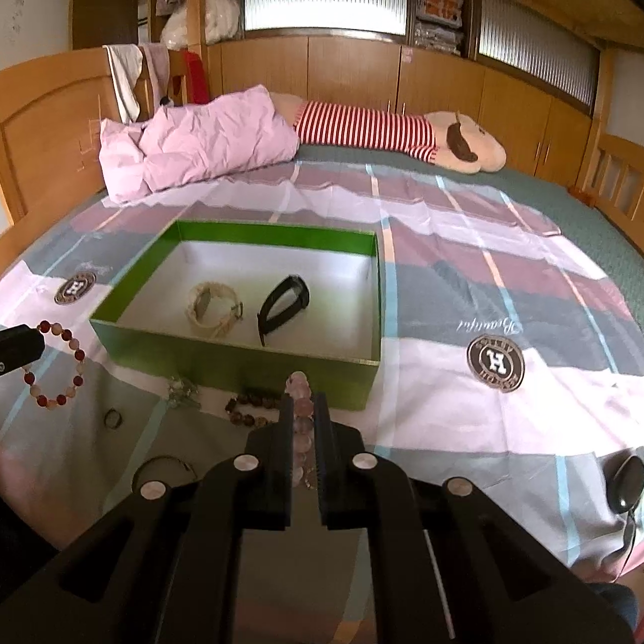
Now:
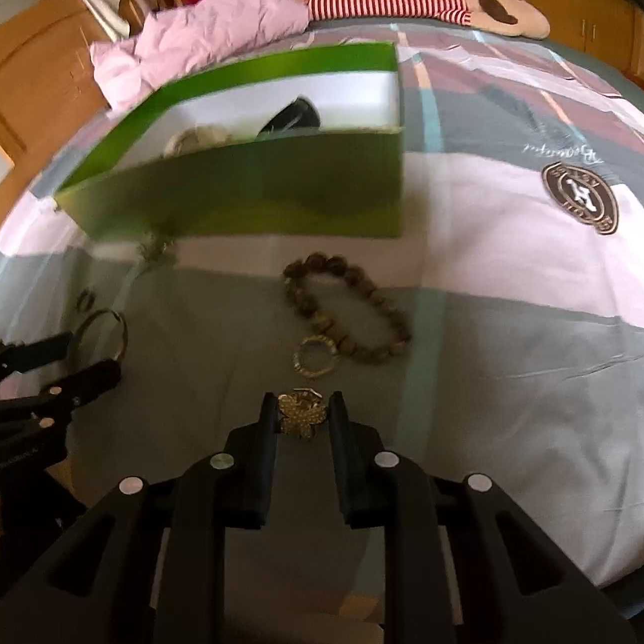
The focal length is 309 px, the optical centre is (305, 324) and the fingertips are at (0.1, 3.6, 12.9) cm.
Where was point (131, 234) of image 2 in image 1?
[154, 368]
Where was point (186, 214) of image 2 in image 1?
[205, 366]
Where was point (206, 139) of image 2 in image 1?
[217, 298]
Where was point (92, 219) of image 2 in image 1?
[116, 345]
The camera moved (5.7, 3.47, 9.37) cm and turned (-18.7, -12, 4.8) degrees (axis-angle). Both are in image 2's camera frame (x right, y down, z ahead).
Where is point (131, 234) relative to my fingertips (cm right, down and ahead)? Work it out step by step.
Same point in image 1: (154, 368)
Lens distortion: too large to triangulate
Estimated depth ≈ 21.7 cm
Right of the camera ≈ -14.3 cm
Down from the camera ≈ -7.4 cm
From the fingertips = (right, down, depth) - fingertips = (-14.3, -7.4, 21.7) - (0.1, 3.6, 12.9) = (-14.4, -11.0, 8.8) cm
Would closing now pinch that exact spot? no
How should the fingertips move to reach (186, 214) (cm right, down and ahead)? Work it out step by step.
Same point in image 1: (205, 366)
Lens distortion: too large to triangulate
Estimated depth ≈ 18.5 cm
Right of the camera ≈ -7.9 cm
Down from the camera ≈ -7.3 cm
From the fingertips = (right, down, depth) - fingertips = (-7.9, -7.3, 18.5) - (0.1, 3.6, 12.9) = (-8.0, -10.9, 5.6) cm
Would closing now pinch that exact spot? no
